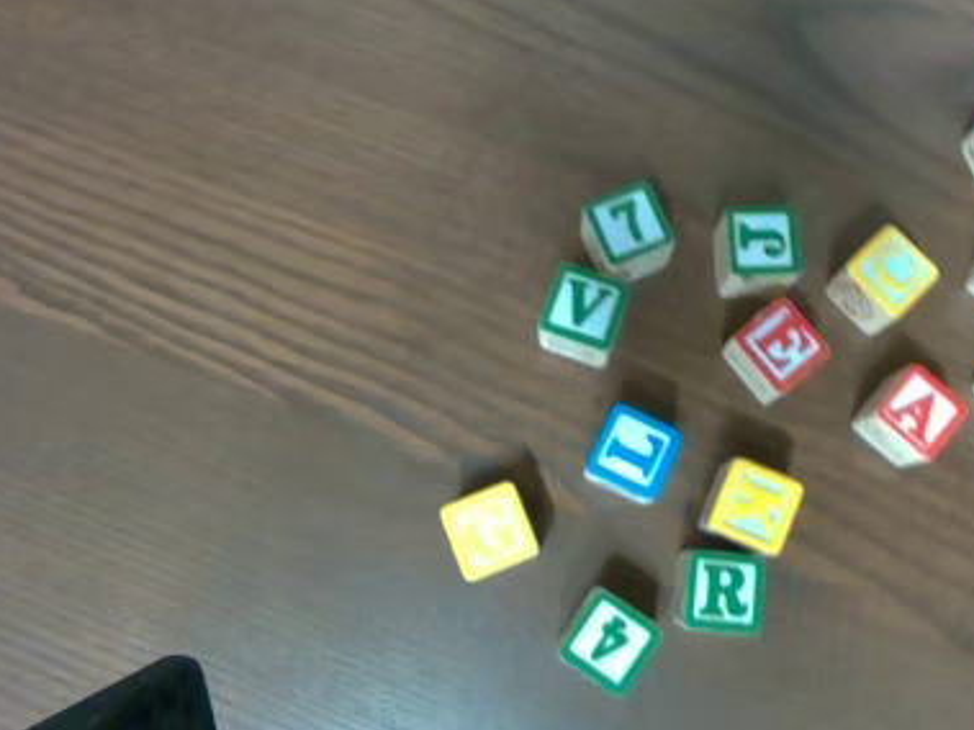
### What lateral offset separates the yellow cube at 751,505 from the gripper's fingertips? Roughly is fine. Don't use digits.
Fifty-seven millimetres right

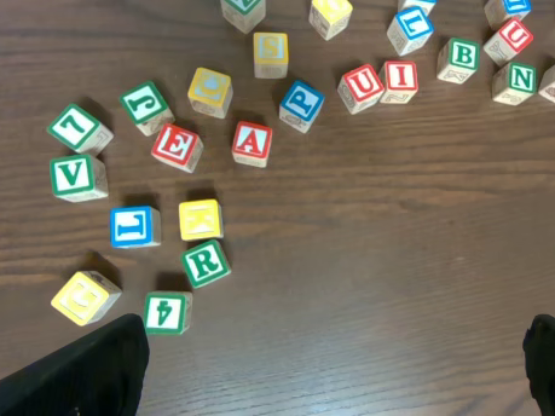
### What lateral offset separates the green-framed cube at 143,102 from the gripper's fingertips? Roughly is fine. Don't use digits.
One hundred fifty-eight millimetres left

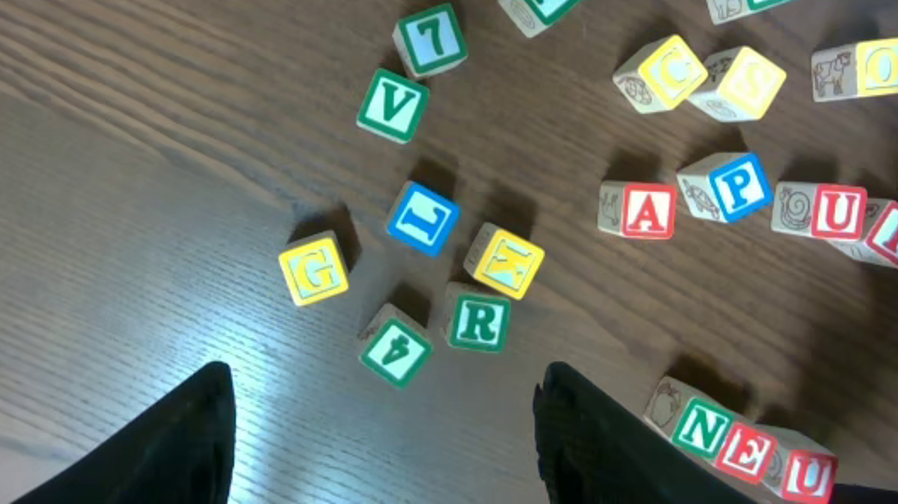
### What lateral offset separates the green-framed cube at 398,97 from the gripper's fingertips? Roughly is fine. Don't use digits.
Nine millimetres right

